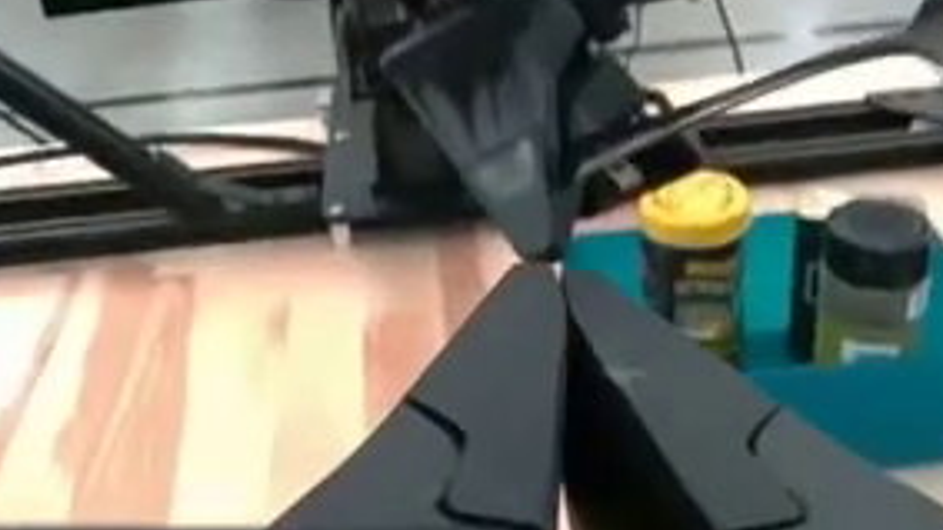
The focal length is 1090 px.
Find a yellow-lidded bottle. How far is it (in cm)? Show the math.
Position in the image: (701, 208)
Opposite edges: (645, 256), (741, 267)
Size in the image = sqrt((741 - 645)^2 + (267 - 256)^2) = 97 px
True size ≈ 4.3 cm
Distance from the camera = focal length * true size / size in the image = 1090 * 4.3 / 97 = 48.3 cm
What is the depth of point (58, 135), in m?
0.658
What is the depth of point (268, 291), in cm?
64.4
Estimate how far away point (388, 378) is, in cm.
56.4
